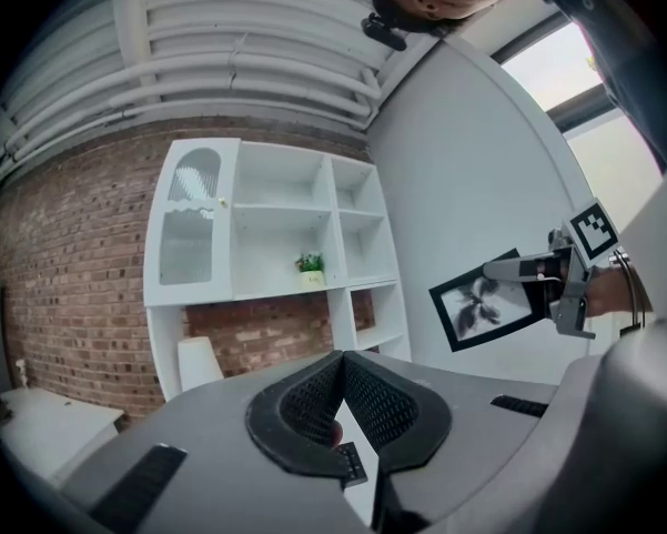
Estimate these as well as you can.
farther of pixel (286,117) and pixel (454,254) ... Pixel (286,117).
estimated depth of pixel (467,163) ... 65 cm.
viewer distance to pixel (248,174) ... 75 cm.
